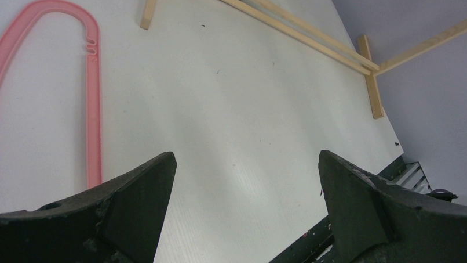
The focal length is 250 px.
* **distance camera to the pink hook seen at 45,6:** 0.31m
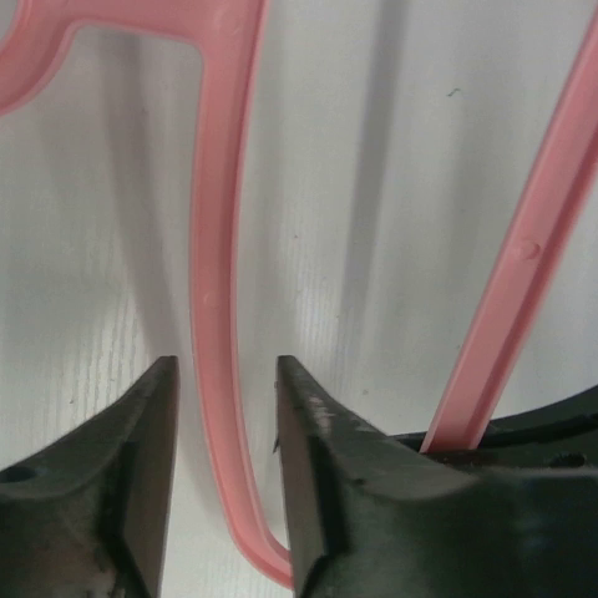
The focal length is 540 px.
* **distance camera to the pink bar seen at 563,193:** 0.15m
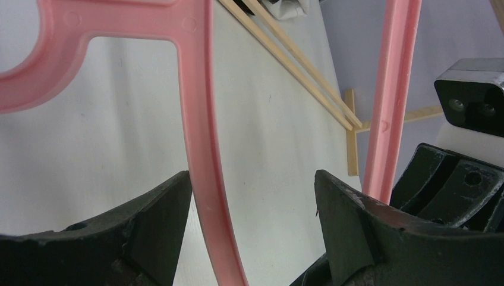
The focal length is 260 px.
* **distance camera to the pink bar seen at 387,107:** 0.13m
